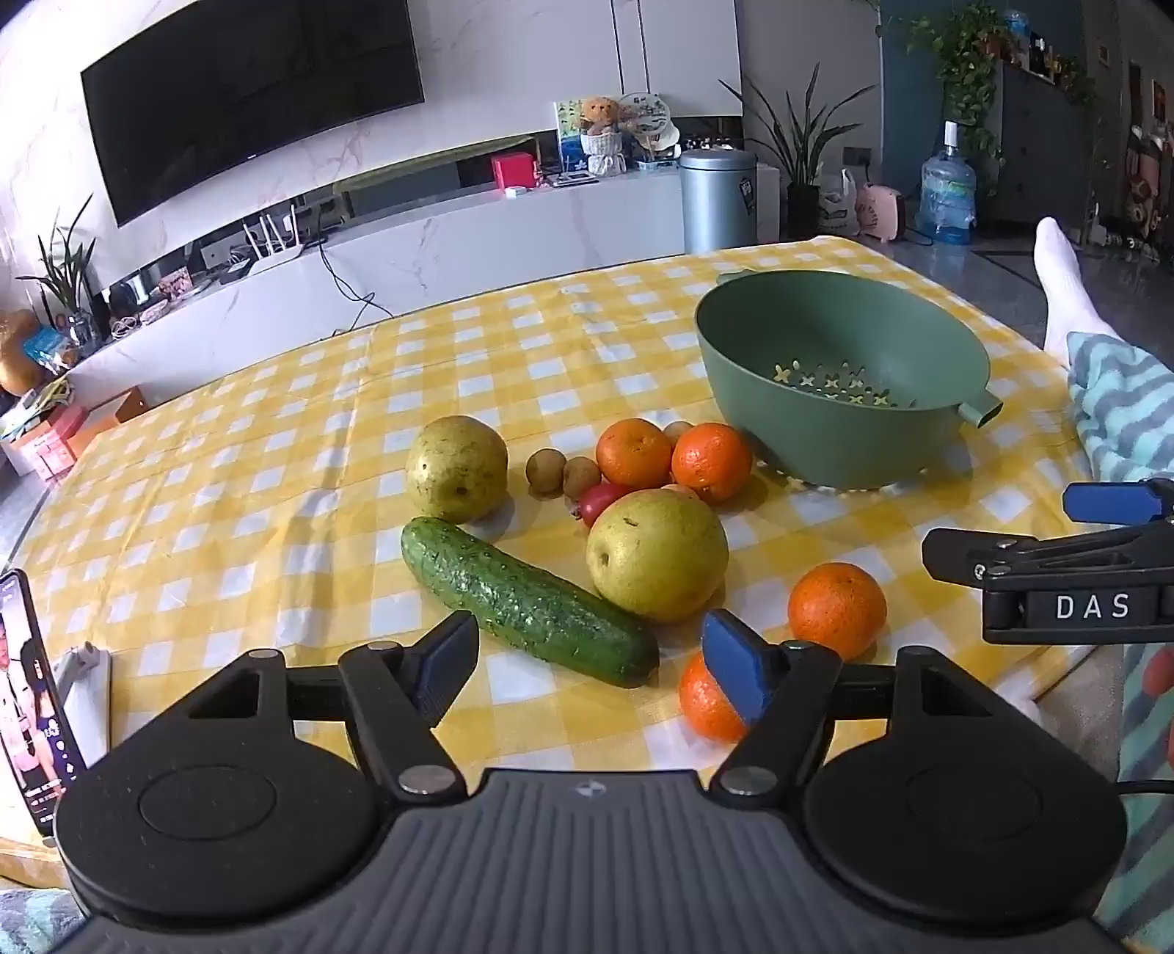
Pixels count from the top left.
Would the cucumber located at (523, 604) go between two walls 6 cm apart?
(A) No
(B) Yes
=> B
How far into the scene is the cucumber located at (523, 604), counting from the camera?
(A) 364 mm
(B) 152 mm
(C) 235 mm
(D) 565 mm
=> C
